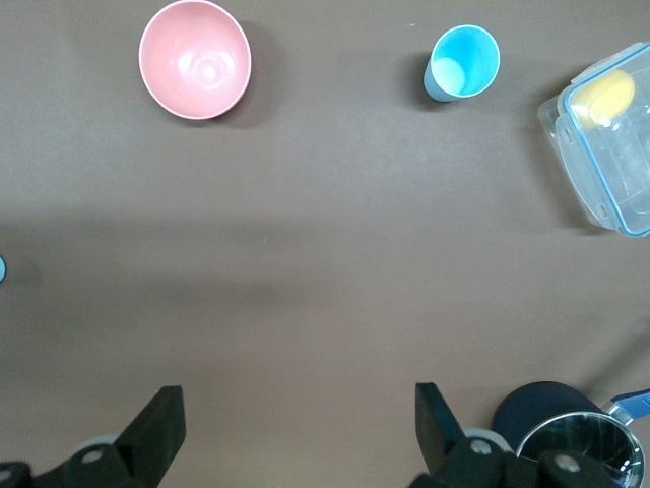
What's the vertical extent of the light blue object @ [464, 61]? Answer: About 7.2 centimetres.
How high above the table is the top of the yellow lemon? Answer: About 7.2 centimetres.
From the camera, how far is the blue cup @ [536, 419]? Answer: About 50.8 centimetres.
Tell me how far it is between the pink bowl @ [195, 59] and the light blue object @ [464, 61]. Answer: About 33.8 centimetres.
